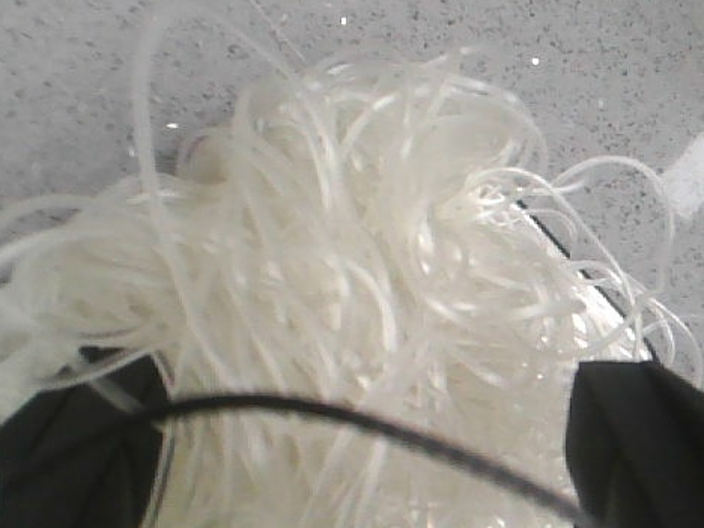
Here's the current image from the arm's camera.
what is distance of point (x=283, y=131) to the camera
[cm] 19.5 centimetres
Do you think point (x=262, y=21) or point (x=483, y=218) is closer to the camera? point (x=483, y=218)
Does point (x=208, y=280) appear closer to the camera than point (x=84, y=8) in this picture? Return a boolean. true
